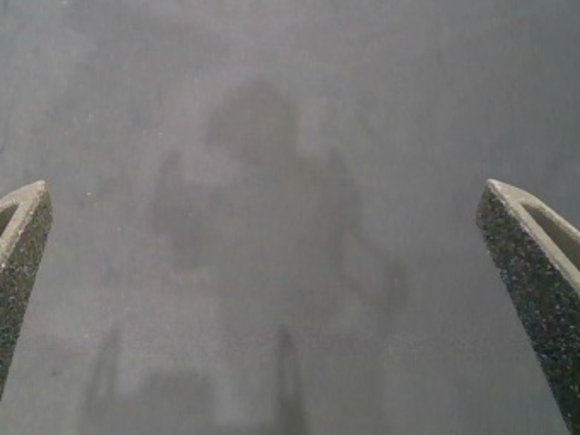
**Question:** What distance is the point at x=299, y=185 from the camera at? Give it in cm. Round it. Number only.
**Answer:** 37

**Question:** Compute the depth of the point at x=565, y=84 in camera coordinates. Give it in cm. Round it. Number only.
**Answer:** 44

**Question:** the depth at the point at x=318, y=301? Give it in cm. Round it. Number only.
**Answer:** 36

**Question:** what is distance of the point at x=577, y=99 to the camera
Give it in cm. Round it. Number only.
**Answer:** 43

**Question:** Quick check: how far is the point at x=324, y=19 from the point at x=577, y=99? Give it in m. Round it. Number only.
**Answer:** 0.19

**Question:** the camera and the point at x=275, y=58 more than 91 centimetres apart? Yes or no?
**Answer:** No.

